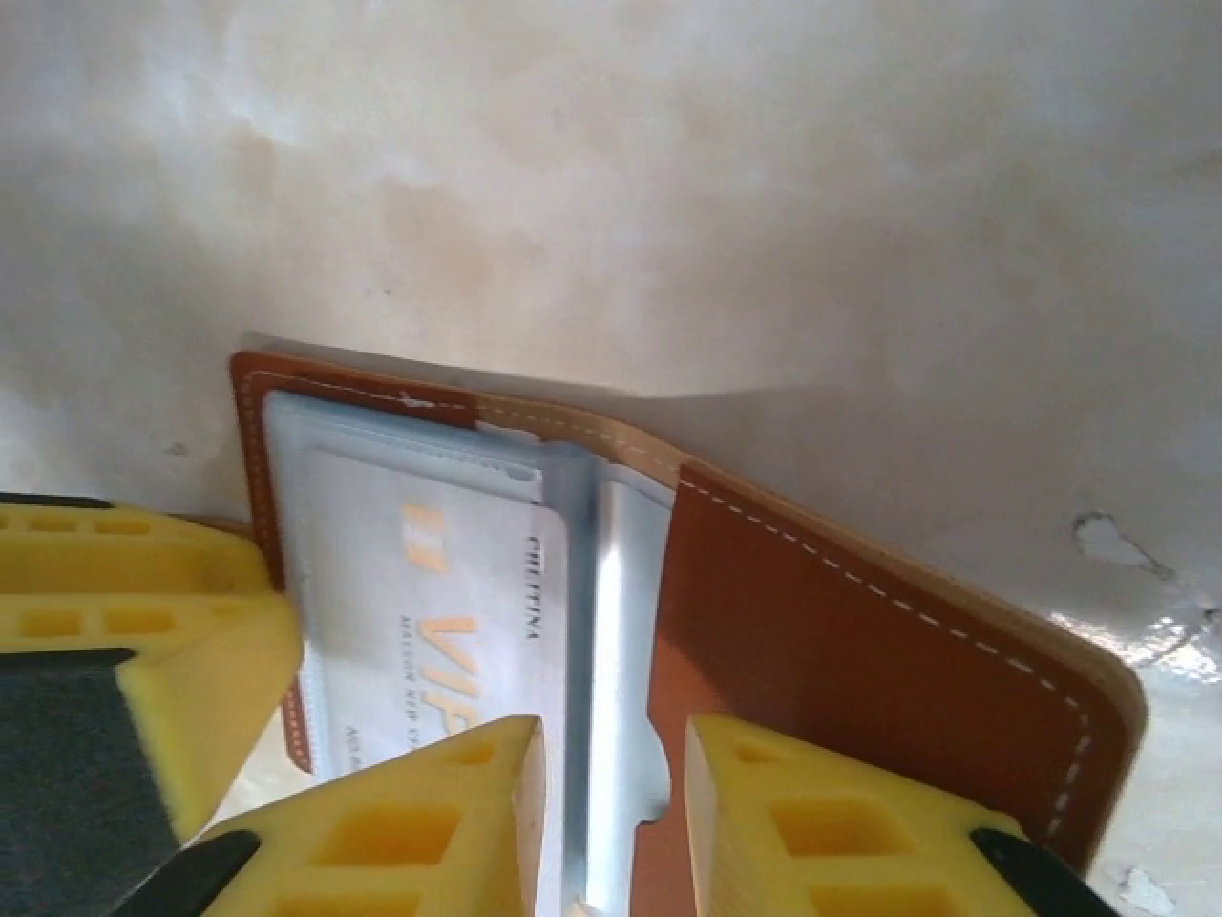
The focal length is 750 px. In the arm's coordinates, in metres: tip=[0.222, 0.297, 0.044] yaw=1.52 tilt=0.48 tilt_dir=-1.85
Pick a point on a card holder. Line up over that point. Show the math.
Card holder: pixel (799, 629)
Spot straight below the gripper: (674, 670)
Offset right in the picture ≈ 0.018 m
Offset up in the picture ≈ 0.016 m
Picture right, in the arm's axes = (cos(yaw), sin(yaw)) = (cos(1.52), sin(1.52)) = (0.051, 0.999)
Picture up, in the arm's axes = (-sin(yaw), cos(yaw)) = (-0.999, 0.051)
Move = offset right · picture right + offset up · picture up = 0.018 · (0.051, 0.999) + 0.016 · (-0.999, 0.051) = (-0.015, 0.019) m
Goal = tip + move = (0.222, 0.297) + (-0.015, 0.019) = (0.207, 0.316) m
Distance to move = √((-0.015)² + 0.019²) = 0.024 m
Lined up before the move (within 0.02 m)? 0.024 ≥ 0.02, so no
